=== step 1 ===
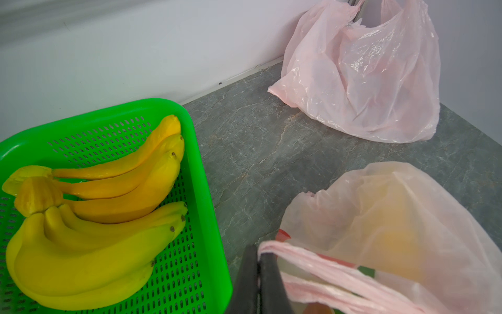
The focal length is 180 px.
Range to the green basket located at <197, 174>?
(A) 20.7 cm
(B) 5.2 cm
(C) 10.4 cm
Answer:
A
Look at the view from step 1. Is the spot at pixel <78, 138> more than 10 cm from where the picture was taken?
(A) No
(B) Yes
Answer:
B
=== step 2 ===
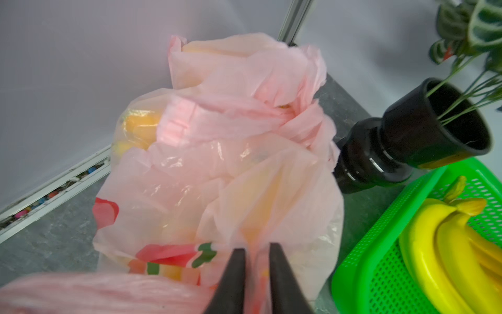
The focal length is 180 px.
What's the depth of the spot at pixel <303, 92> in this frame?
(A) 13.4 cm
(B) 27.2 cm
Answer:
A
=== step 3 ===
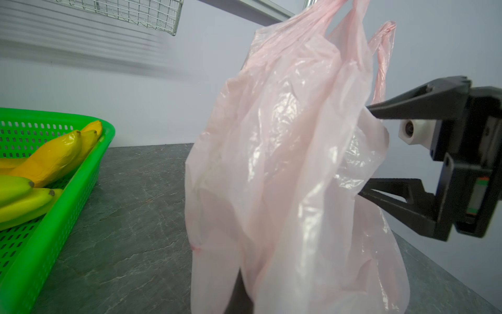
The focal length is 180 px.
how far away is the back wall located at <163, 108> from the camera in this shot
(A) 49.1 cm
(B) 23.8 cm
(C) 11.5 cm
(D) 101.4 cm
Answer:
A
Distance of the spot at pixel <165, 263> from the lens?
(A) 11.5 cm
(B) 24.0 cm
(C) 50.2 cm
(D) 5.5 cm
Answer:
B
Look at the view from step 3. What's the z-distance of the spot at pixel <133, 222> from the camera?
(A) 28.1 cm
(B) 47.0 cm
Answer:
A
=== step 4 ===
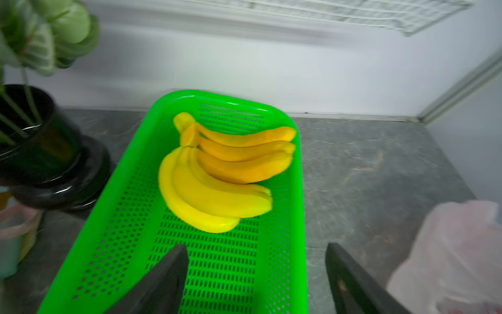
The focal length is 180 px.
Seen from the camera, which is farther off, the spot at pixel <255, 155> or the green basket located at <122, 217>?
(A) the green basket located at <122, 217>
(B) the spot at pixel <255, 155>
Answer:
B
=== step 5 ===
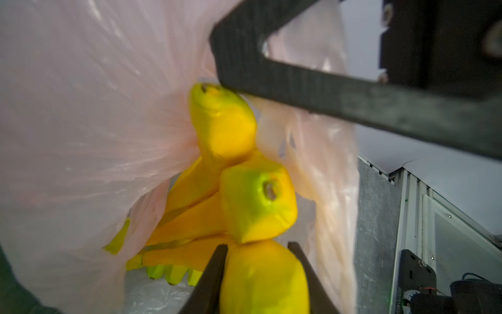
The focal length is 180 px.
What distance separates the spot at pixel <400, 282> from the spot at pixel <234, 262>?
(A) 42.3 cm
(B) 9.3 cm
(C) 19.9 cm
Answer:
A
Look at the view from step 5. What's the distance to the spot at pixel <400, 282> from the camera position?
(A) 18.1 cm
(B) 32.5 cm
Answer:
B
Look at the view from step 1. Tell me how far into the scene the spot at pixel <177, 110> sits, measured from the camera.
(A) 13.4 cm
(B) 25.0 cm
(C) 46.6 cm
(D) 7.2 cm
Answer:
B
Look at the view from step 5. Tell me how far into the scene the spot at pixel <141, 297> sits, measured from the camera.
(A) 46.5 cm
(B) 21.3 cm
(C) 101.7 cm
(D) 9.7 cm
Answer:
B
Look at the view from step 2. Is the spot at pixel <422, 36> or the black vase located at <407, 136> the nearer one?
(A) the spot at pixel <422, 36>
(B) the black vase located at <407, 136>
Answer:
B
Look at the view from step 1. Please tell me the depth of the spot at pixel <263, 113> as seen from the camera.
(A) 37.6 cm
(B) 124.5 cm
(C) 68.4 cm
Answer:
A
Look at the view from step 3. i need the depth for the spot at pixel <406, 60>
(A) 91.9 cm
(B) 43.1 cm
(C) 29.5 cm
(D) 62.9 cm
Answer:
B
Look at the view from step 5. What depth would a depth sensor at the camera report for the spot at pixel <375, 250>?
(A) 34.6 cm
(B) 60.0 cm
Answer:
A
